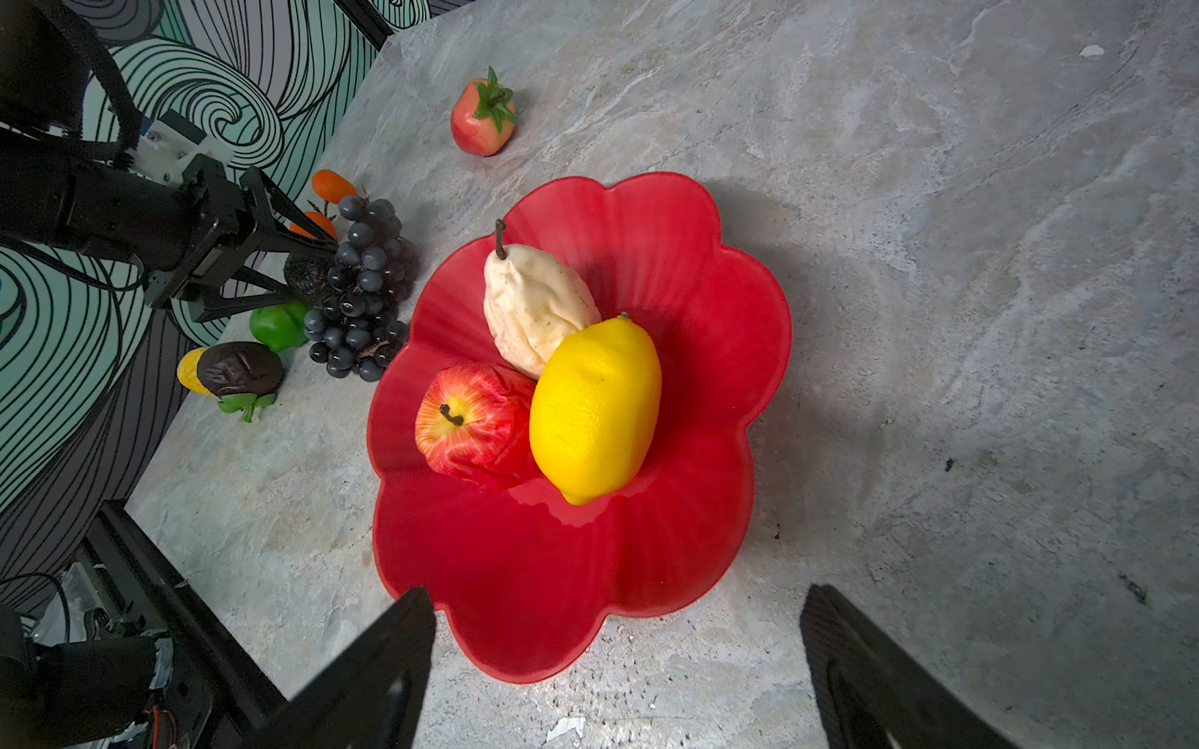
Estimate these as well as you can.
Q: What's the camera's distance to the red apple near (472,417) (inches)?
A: It's 8.7 in away.
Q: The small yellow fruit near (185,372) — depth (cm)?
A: 42.7 cm from the camera.
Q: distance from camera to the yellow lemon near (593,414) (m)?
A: 0.196 m, roughly.
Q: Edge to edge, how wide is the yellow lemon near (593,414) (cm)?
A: About 6.1 cm, judging by the image.
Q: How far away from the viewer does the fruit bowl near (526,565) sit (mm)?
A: It's about 225 mm away.
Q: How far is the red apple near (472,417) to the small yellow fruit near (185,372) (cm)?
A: Looks like 41.6 cm.
